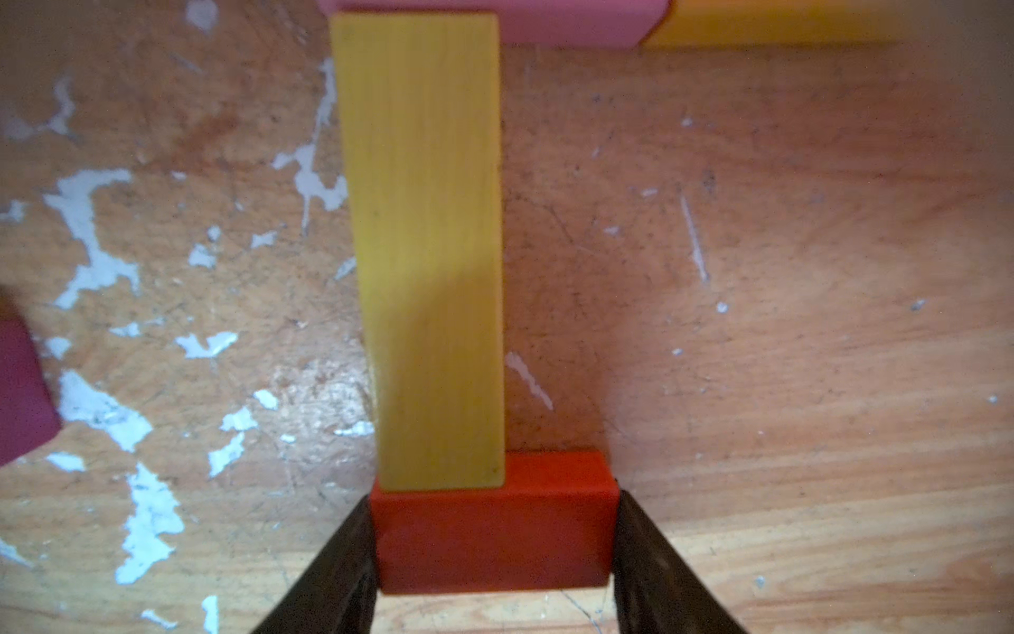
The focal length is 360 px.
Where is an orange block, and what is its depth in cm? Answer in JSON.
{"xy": [523, 535], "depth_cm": 8.6}
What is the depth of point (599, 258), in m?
0.089
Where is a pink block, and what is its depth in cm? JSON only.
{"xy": [554, 22], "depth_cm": 6.7}
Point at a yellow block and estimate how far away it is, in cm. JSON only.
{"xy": [702, 22], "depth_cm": 6.6}
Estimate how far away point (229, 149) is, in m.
0.080
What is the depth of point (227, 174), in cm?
8.1
